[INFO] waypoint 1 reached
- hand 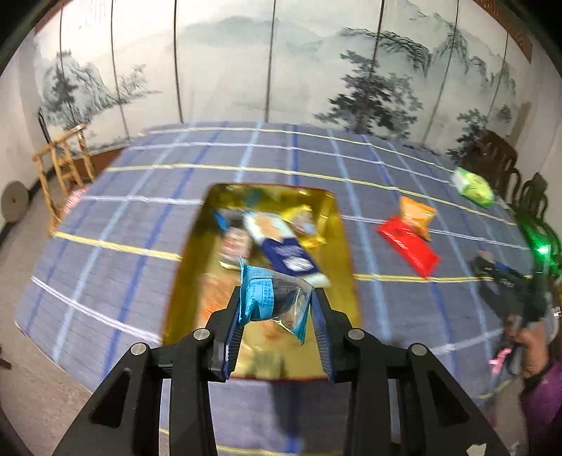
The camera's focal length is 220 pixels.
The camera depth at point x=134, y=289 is twenty-two centimetres.
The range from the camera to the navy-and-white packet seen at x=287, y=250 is twenty-four centimetres.
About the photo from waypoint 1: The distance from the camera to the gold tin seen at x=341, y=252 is twenty-four centimetres.
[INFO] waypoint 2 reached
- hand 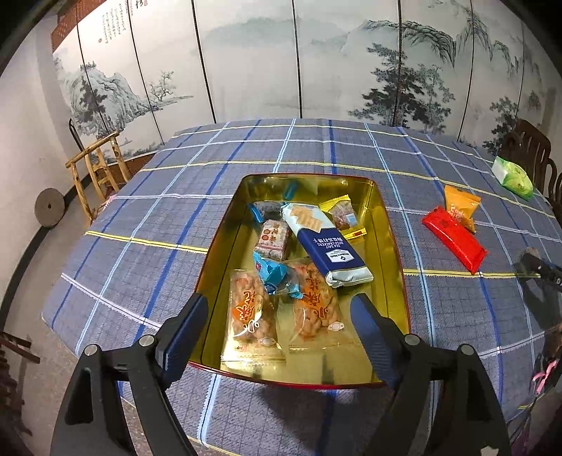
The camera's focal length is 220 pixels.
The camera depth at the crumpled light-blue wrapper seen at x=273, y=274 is seventeen centimetres.
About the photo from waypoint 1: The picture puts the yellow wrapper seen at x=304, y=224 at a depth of twenty-eight centimetres.
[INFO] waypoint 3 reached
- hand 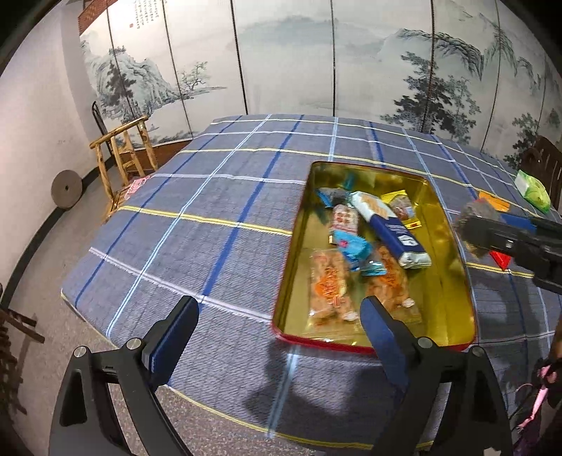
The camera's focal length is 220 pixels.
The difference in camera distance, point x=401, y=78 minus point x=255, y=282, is forty-nine centimetres.
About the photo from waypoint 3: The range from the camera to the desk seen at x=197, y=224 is twenty-nine centimetres.
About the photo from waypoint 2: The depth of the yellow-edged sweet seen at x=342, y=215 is twenty-five centimetres.
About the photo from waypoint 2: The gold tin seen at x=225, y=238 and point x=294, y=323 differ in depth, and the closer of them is point x=294, y=323.
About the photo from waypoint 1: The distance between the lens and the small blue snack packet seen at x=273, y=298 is ten centimetres.
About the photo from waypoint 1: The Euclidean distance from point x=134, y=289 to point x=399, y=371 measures twenty-eight centimetres.
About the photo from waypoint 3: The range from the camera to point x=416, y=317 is seventeen centimetres.
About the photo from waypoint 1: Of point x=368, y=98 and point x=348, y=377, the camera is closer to point x=348, y=377.
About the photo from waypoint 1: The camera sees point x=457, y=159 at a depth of one hundred nine centimetres.
